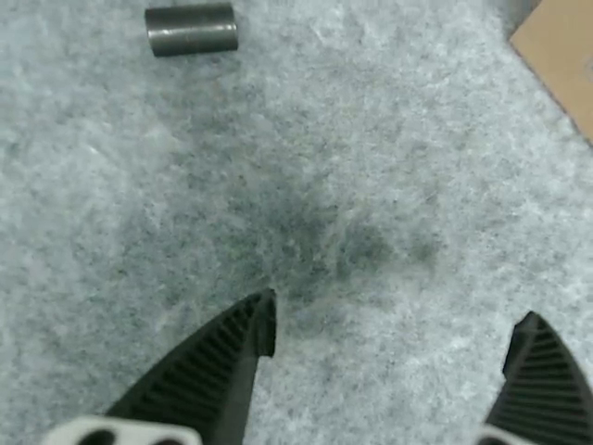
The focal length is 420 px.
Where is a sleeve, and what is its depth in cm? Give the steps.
Position in the image: (192, 28)
Edge pixels: (147, 33), (236, 25)
Span in pixels = √((236 - 147)² + (33 - 25)²) = 89 px
Actual span ≈ 3.4 cm
Depth = focal length · actual span / span in pixels = 420 · 3.4 / 89 = 16.0 cm
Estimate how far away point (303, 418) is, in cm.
14.5
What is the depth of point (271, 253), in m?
0.157
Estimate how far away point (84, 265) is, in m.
0.147
